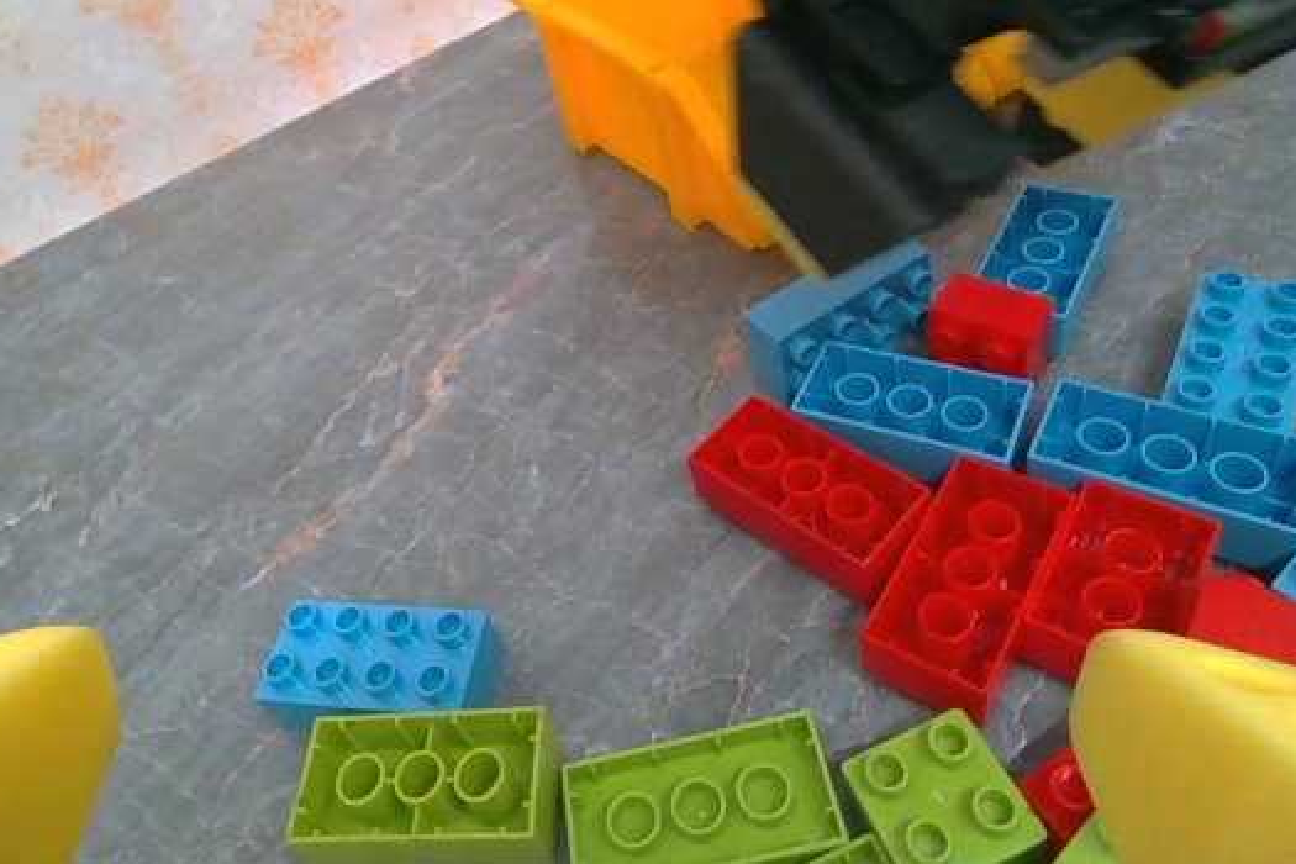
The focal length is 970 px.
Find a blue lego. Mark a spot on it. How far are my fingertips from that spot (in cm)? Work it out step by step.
Where the fingertips would meet: pixel (592, 675), depth ≈ 9.4 cm
Blue lego: pixel (875, 302), depth ≈ 31.8 cm
Forward = object depth - fingertip depth = 31.8 - 9.4 = 22.4 cm
Right of the fingertips ≈ 9.6 cm
Down from the fingertips ≈ -3.9 cm
Straight-line distance = sqrt(forward^2 + right^2 + down^2) = sqrt(22.4^2 + 9.6^2 + (-3.9)^2) = 24.7 cm
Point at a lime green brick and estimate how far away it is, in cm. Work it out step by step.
Location: (731, 805)
Edge pixels: (571, 841), (829, 783)
Size in the image = sqrt((829 - 571)^2 + (841 - 783)^2) = 264 px
Actual size ≈ 6.3 cm
Depth = focal length * actual size / size in the image = 970 * 6.3 / 264 = 23.1 cm
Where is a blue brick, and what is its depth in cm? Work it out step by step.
Location: (349, 657)
Edge pixels: (265, 666), (502, 666)
Size in the image = 502 - 265 = 237 px
Actual size ≈ 6.8 cm
Depth = focal length * actual size / size in the image = 970 * 6.8 / 237 = 27.8 cm
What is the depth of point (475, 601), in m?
0.30
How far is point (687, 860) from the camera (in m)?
0.22
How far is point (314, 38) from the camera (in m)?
0.59
